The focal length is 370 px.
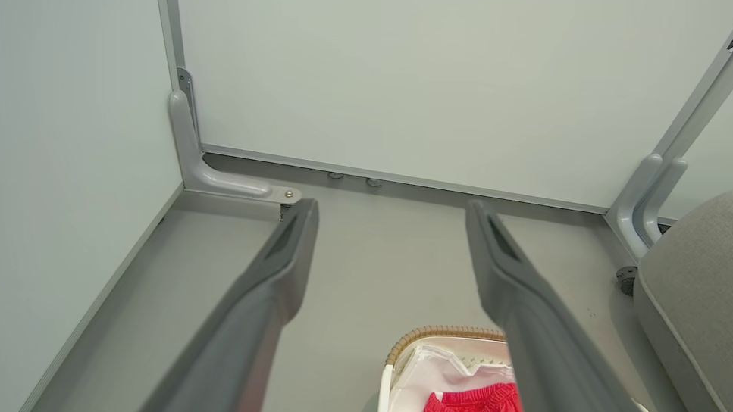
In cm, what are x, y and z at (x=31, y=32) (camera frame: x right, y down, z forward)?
(-30.3, -15.7, 33.0)

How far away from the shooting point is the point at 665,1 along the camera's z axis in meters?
0.60

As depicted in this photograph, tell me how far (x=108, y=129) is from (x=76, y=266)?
6.81 inches

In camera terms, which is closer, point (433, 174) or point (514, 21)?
point (514, 21)

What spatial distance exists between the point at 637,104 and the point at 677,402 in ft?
1.85

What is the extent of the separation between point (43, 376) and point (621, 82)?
39.46 inches

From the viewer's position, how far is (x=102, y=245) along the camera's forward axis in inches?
19.15

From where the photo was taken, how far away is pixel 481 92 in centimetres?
71.4

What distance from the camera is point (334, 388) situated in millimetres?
534

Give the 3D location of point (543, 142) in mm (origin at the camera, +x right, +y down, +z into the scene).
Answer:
(381, -137, 769)

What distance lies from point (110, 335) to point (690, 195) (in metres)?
1.22

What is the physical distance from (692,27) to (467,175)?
0.49 metres

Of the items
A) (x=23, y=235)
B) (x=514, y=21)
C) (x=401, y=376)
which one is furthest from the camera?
(x=514, y=21)

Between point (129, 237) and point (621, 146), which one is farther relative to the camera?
point (621, 146)

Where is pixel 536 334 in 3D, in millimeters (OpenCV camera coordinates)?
(35, 26, 71)

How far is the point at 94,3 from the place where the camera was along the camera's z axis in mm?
406

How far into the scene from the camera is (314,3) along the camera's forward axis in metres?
0.64

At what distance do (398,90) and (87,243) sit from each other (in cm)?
56.1

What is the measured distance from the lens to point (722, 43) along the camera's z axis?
0.63m

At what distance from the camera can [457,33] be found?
2.147 ft

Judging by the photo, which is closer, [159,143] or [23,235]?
[23,235]

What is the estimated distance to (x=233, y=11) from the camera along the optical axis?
655mm

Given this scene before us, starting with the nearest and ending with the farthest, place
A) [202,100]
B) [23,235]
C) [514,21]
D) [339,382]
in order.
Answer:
[23,235] < [339,382] < [514,21] < [202,100]
